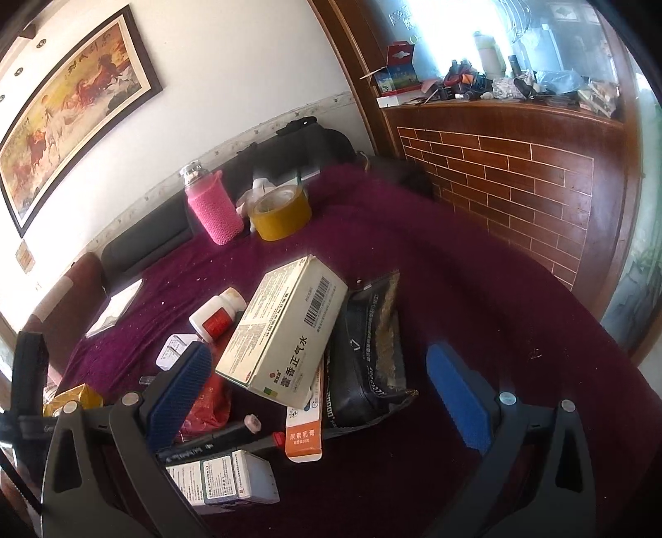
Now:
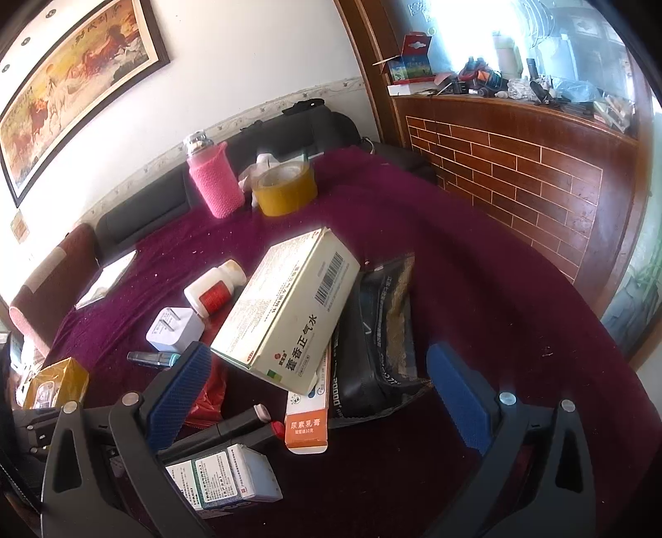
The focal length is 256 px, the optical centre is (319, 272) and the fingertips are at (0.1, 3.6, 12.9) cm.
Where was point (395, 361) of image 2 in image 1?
[384, 373]
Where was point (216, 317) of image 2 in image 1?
[219, 341]
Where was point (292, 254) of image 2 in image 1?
[282, 281]
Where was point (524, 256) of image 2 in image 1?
[512, 262]
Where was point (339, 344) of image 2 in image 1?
[330, 361]
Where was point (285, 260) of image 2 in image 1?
[277, 287]
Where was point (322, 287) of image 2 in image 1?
[311, 310]
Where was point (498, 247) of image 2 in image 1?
[486, 255]
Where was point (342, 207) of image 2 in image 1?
[335, 228]
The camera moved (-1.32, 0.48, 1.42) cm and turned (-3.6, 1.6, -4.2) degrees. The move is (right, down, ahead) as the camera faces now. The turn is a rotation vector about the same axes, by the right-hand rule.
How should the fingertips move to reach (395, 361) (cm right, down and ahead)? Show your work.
Same point in image 1: (384, 373)
Lens distortion: small
Corrected for the turn = (384, 373) rotated by (3.6, -1.6, 4.2) degrees = (368, 358)
Parallax in x = 368 − 395 = -27 px
Pixels from centre = 368 − 319 = 49 px
Depth = (focal length × move right − pixels from centre × move ahead) ÷ parallax = (256 × (-1.32) − 49 × 1.42) ÷ (-27) = (-337.92 − 69.58) ÷ (-27) = -407.5 ÷ (-27) = 15.1 cm
Right of the camera ≈ 4.9 cm
Down from the camera ≈ 5.7 cm
Offset = (right, down, depth) − fingertips = (4.9, 5.7, 15.1) − (0.1, 3.6, 12.9) = (4.8, 2.1, 2.2) cm
Between the fingers? no
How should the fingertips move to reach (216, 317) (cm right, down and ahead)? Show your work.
Same point in image 1: (219, 341)
Lens distortion: small
Corrected for the turn = (219, 341) rotated by (3.6, -1.6, 4.2) degrees = (208, 317)
Parallax in x = 208 − 216 = -8 px, too small to triangulate
Depth by eye ≈ 21.3 cm
Right of the camera ≈ -9.2 cm
Down from the camera ≈ 4.0 cm
Offset = (right, down, depth) − fingertips = (-9.2, 4.0, 21.3) − (0.1, 3.6, 12.9) = (-9.3, 0.4, 8.4) cm
Between the fingers? no
